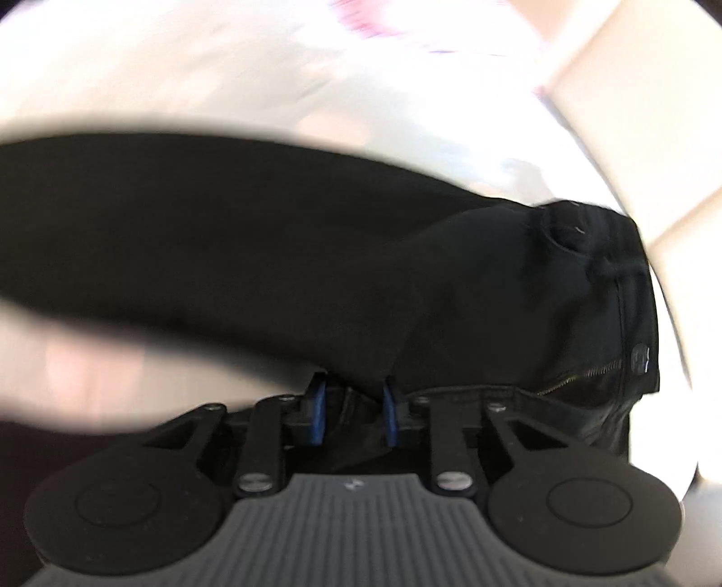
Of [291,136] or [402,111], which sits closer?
[291,136]

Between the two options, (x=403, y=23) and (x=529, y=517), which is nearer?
(x=529, y=517)

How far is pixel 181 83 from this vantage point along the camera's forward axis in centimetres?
26.7

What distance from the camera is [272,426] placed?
77 millimetres

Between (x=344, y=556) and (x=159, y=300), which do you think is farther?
(x=159, y=300)

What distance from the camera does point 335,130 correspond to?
0.952 feet

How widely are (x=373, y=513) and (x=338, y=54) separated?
502 millimetres

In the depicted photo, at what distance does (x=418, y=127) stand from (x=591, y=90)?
0.559 m

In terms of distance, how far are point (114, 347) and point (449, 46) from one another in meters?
0.709

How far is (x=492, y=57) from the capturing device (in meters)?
0.522

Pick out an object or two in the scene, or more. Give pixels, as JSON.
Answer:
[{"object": "zip", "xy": [585, 374]}]

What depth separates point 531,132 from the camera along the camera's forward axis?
449 millimetres

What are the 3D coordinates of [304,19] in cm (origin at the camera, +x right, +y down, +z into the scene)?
(-9.2, -49.2, 42.7)

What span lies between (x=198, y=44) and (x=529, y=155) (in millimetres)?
484

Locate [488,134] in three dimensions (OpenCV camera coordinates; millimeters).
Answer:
(175, -224, 386)

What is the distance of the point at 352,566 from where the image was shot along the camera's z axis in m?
0.036

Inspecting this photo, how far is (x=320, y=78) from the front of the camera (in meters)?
0.331

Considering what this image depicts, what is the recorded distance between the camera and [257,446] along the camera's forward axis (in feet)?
0.220
